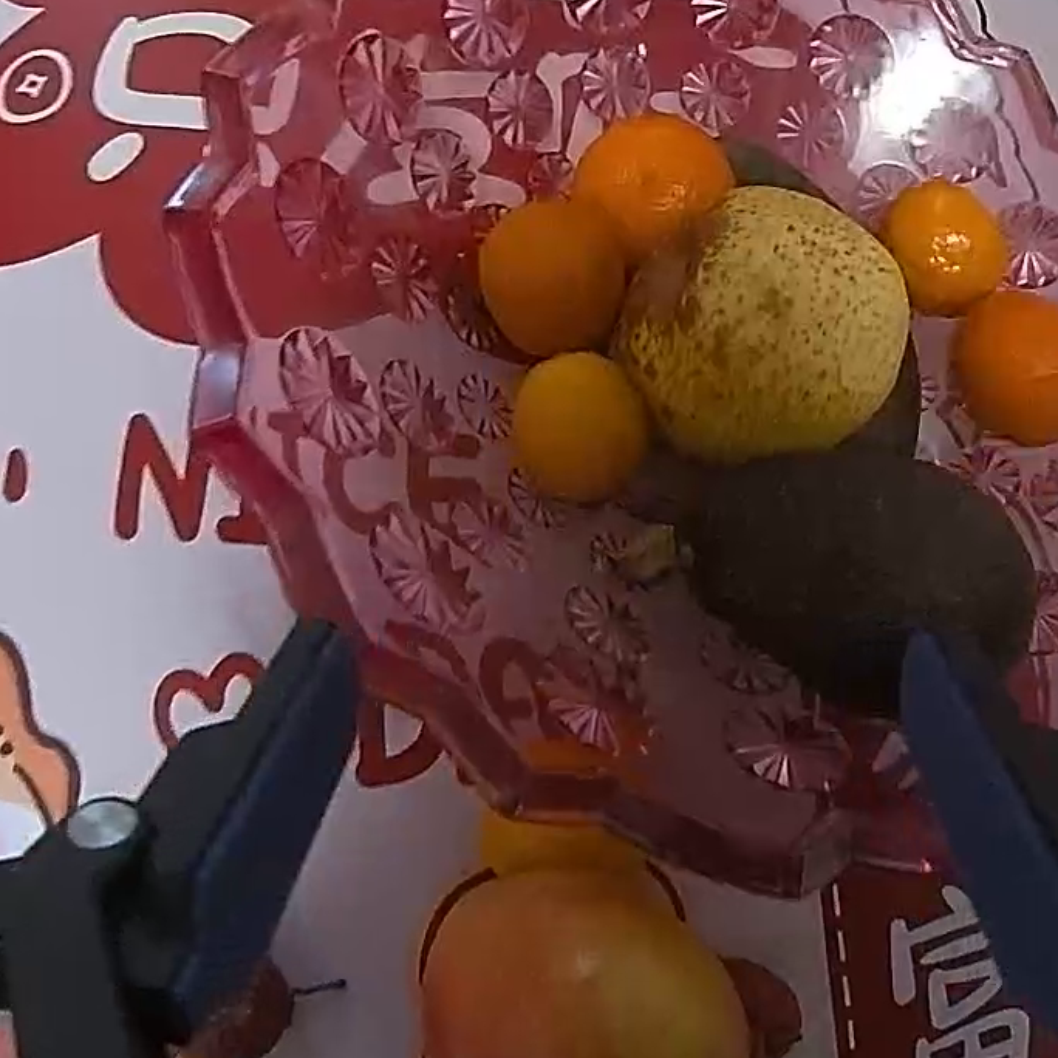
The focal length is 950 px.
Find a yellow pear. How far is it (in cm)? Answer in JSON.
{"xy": [766, 337], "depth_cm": 20.0}
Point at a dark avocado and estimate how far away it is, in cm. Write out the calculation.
Pixel: (859, 569)
Endpoints: (793, 674), (928, 465)
Span in pixels = √((928 - 793)² + (674 - 465)²) = 249 px
Real span ≈ 5.2 cm
Depth = focal length × real span / span in pixels = 950 × 5.2 / 249 = 19.8 cm
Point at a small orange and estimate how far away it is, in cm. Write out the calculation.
Pixel: (580, 426)
Endpoints: (574, 351), (586, 506)
Span in pixels = √((586 - 574)² + (506 - 351)²) = 155 px
Real span ≈ 3.6 cm
Depth = focal length × real span / span in pixels = 950 × 3.6 / 155 = 22.1 cm
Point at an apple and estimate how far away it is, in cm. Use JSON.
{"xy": [573, 1018], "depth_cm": 13.9}
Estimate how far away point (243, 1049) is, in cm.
14.9
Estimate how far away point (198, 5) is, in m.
0.272
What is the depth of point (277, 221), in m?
0.188
